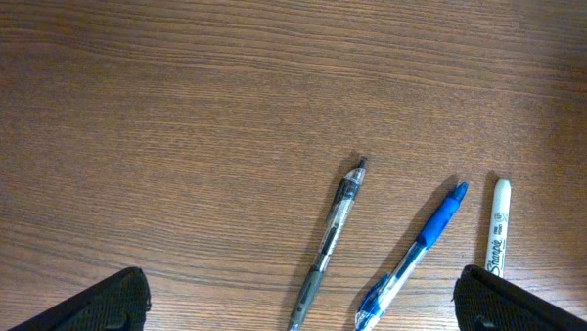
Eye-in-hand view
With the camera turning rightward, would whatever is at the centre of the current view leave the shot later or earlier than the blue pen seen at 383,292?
Earlier

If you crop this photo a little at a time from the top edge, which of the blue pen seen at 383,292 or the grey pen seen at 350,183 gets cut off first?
The grey pen

